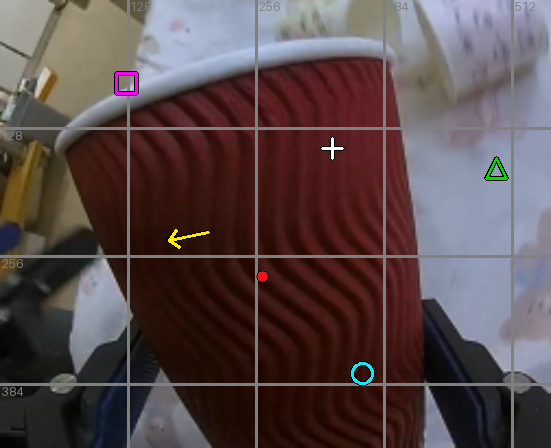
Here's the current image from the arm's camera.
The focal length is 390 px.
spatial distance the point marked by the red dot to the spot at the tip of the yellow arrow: 0.7 in
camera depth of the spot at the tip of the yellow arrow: 2.6 in
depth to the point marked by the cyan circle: 3.0 in
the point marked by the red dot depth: 2.7 in
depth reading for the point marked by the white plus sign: 2.6 in
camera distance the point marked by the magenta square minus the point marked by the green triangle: 43.0 in
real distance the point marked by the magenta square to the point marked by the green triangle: 53.9 in
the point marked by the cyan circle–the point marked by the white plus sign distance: 1.8 in
